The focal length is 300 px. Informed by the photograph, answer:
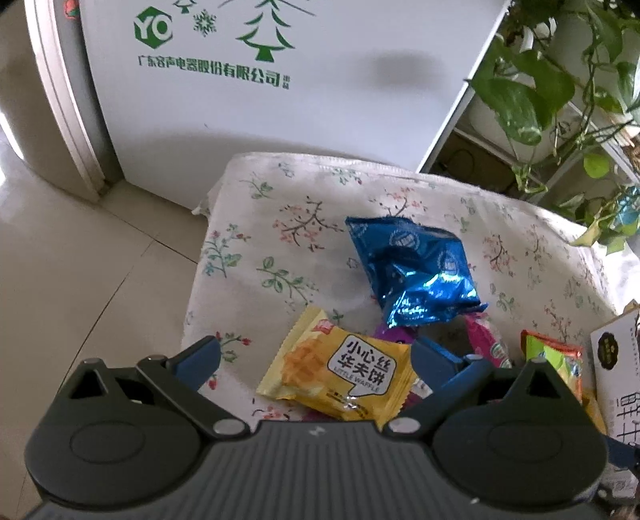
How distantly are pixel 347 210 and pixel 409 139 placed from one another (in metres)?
0.10

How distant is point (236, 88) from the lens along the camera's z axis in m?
0.28

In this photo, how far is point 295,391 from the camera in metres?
0.15

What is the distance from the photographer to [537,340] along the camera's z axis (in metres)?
0.17

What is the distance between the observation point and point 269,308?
0.643 feet

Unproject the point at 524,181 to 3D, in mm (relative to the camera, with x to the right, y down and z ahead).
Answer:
(212, -89, 240)

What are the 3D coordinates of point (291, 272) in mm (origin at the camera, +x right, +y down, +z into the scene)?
(-18, 3, 213)

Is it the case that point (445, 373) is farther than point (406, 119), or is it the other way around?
point (406, 119)

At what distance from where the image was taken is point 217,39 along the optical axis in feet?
0.74

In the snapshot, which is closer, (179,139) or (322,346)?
(322,346)

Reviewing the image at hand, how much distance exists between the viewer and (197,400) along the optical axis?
0.07m

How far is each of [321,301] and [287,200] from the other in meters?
0.10

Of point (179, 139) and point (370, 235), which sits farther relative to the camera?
point (179, 139)

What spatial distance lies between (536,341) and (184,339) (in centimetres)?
25.1

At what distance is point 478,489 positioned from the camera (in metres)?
0.04

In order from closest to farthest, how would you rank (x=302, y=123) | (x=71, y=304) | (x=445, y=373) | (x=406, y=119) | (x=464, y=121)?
(x=445, y=373) → (x=406, y=119) → (x=302, y=123) → (x=71, y=304) → (x=464, y=121)

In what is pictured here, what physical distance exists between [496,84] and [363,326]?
0.20 m

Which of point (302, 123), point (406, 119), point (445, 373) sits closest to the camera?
point (445, 373)

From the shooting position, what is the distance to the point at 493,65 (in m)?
0.21

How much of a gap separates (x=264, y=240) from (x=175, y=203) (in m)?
0.44

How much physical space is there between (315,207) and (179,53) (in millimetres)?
249

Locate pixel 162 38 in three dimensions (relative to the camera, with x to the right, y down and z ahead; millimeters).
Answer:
(-180, -268, 233)

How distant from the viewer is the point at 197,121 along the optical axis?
0.33 m
